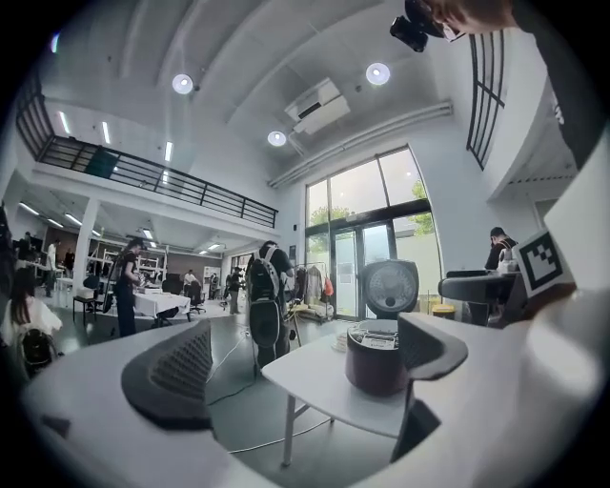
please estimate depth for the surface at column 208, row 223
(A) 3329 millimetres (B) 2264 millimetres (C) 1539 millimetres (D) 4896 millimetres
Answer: (A)
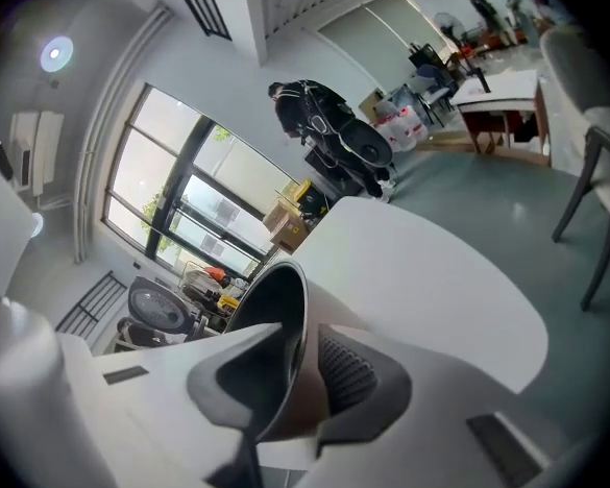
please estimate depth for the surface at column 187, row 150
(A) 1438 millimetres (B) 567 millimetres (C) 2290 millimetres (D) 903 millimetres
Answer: (C)
